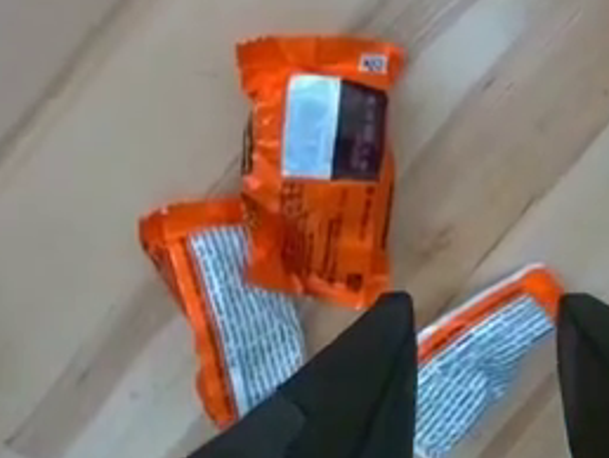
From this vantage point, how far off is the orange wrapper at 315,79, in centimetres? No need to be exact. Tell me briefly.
From where the picture was taken, the orange wrapper at 315,79 is about 22 centimetres away.
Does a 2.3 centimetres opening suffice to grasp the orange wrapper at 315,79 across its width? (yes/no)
No
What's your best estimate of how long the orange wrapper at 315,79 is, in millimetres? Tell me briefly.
The length of the orange wrapper at 315,79 is about 80 millimetres.
